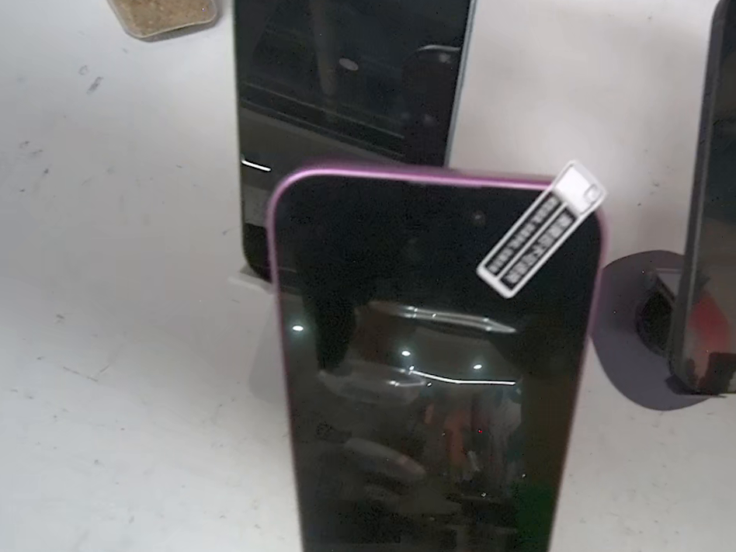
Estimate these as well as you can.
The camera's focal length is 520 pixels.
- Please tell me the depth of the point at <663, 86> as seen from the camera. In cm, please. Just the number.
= 30.8
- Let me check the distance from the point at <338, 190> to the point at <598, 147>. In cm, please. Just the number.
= 24.1
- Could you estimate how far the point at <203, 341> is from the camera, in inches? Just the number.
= 10.7
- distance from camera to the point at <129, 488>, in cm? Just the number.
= 25.2
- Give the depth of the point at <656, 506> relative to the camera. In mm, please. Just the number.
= 226
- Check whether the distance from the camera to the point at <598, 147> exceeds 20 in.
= No.
